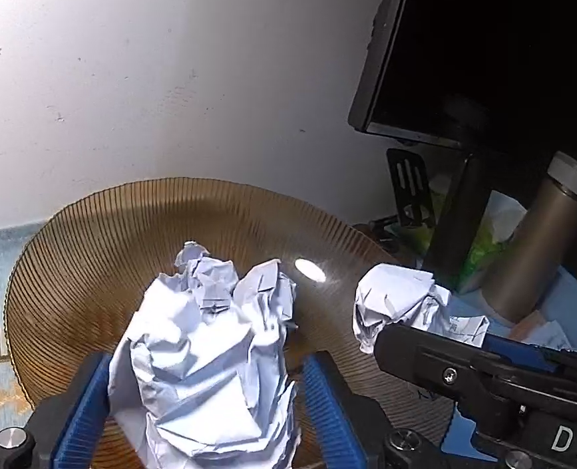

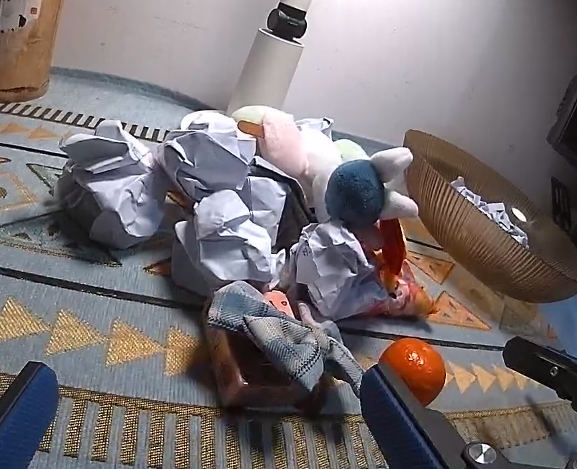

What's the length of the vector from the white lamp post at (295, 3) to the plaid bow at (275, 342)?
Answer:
It comes to 308 millimetres.
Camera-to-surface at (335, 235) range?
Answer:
214 millimetres from the camera.
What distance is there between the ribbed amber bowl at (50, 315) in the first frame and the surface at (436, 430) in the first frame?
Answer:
~228 millimetres
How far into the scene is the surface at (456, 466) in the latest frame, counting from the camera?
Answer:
About 70 millimetres from the camera.
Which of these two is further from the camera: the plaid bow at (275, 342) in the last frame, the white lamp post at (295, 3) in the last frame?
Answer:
The white lamp post is further.
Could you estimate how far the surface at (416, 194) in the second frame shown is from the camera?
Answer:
382 millimetres or so.
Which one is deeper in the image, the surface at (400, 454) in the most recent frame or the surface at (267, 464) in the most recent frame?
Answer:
I'd go with the surface at (267, 464) in the most recent frame.
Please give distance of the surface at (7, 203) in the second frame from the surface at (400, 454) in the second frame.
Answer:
It comes to 240 millimetres.
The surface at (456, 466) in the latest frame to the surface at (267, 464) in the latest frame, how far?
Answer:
Just about 103 millimetres.
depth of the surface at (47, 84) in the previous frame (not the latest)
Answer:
Maybe 232 millimetres.
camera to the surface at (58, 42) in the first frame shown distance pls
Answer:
220 millimetres.
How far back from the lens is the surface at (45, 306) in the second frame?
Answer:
162 millimetres or so.
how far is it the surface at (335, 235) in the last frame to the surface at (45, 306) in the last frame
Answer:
Around 148 millimetres, point to point.
